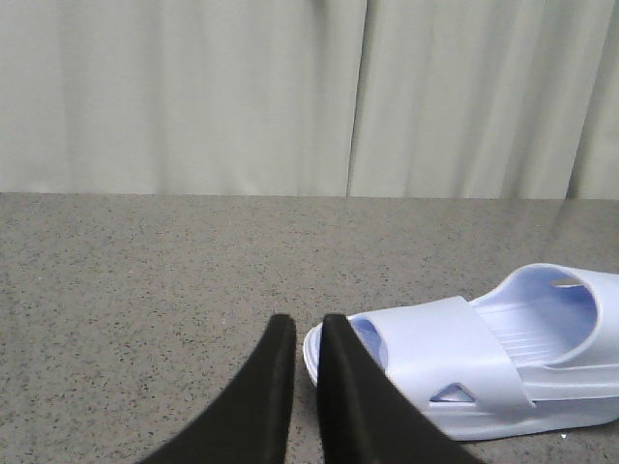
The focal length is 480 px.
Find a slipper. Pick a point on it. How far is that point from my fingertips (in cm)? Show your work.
Where the fingertips would meet: at (308, 348), depth ≈ 11.6 cm
Slipper: at (520, 360), depth ≈ 31.6 cm
Forward = object depth − fingertip depth = 31.6 − 11.6 = 20.0 cm
Right of the fingertips ≈ 13.9 cm
Down from the fingertips ≈ 6.4 cm
Total distance = √(forward² + right² + down²) = √(20.0² + 13.9² + 6.4²) = 25.2 cm
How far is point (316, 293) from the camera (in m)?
0.442
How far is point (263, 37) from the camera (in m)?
0.561
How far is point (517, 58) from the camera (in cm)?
65.9
